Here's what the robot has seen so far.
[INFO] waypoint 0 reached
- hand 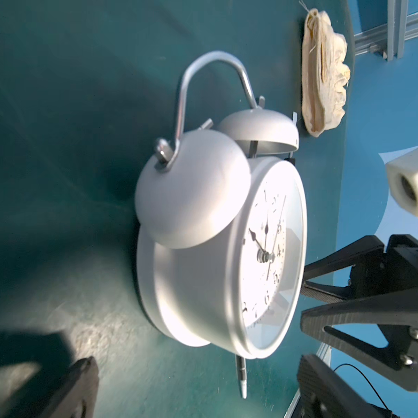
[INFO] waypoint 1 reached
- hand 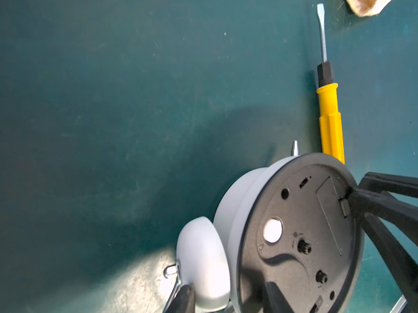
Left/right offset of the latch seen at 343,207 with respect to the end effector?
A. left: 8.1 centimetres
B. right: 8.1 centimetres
B.
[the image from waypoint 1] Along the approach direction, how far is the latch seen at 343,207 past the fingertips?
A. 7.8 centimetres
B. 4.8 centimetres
B.
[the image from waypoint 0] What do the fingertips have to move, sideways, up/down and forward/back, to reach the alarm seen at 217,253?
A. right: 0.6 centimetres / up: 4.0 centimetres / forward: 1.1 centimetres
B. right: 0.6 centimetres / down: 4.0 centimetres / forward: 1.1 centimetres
A.
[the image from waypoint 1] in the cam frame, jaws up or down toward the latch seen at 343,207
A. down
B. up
B.
